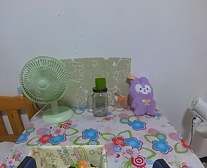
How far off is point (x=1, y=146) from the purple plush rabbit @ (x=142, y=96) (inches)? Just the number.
31.0
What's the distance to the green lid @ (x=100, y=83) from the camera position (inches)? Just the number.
26.2
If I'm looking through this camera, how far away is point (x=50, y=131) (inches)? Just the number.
21.7
